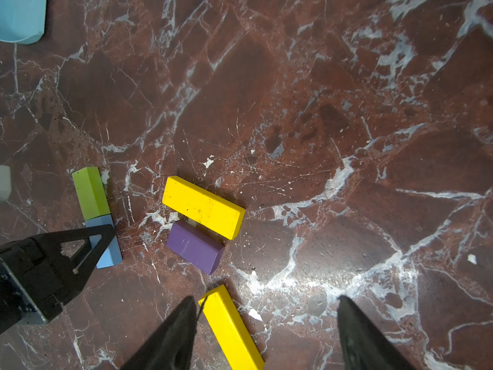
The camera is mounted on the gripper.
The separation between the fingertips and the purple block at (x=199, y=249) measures 0.147 meters.
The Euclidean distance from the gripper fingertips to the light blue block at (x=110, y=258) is 0.261 meters.
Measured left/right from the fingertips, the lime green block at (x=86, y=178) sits 0.229 meters left.
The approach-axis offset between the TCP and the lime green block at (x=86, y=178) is 0.174 meters.
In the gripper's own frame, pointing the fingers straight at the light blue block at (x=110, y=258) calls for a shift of 0.198 meters left and 0.107 meters down.
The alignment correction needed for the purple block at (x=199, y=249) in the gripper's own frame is 0.073 meters left and 0.069 meters down.
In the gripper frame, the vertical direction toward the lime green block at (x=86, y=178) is down.
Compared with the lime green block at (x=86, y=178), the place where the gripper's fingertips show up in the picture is lower.
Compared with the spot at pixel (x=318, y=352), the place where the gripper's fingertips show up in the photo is higher.
